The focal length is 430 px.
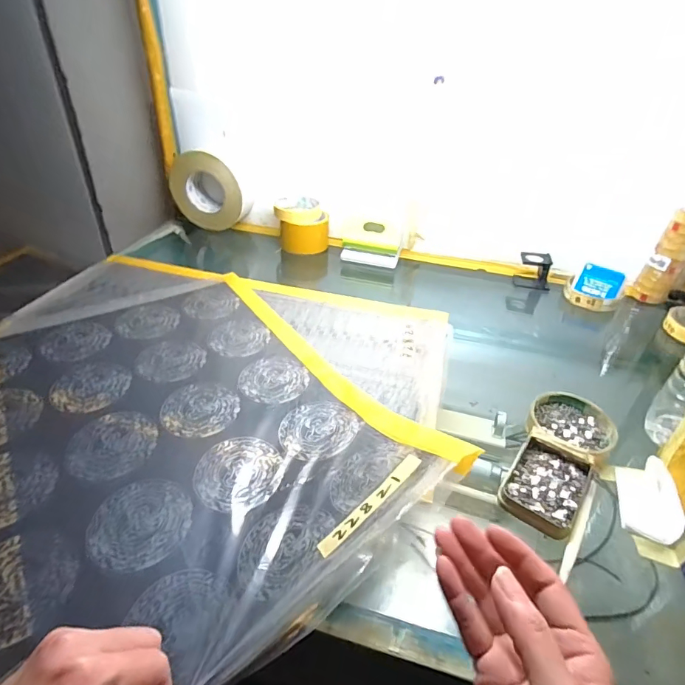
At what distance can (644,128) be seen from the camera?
30.30 inches

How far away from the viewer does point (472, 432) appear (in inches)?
25.34

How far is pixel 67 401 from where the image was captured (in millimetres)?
454

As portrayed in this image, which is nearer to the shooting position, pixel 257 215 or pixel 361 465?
pixel 361 465

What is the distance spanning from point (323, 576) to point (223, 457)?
0.160 m

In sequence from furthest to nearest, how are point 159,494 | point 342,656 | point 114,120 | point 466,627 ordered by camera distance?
1. point 114,120
2. point 342,656
3. point 159,494
4. point 466,627

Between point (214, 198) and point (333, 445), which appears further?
point (214, 198)

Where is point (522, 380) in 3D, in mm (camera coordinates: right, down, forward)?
(363, 76, 868)

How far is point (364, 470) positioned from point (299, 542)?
79 millimetres

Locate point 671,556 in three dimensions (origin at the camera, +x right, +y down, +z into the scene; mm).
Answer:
(270, 176, 355)

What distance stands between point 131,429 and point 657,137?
3.088 ft

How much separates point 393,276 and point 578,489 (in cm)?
52.6

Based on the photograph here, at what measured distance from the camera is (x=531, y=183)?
0.873 meters

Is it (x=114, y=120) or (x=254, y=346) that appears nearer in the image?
(x=254, y=346)

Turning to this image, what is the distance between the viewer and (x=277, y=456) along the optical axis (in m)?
0.410

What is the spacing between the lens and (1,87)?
4.334ft

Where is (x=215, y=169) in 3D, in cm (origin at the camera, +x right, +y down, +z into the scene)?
(-22.4, -30.4, 75.9)

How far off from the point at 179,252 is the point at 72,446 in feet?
1.796

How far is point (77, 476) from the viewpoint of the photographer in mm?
384

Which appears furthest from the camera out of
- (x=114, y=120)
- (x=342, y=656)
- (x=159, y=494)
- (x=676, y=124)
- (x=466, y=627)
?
(x=114, y=120)

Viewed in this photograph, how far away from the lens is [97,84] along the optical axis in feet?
2.855

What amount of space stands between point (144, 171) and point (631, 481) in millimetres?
1018

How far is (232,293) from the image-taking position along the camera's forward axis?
64.2 centimetres
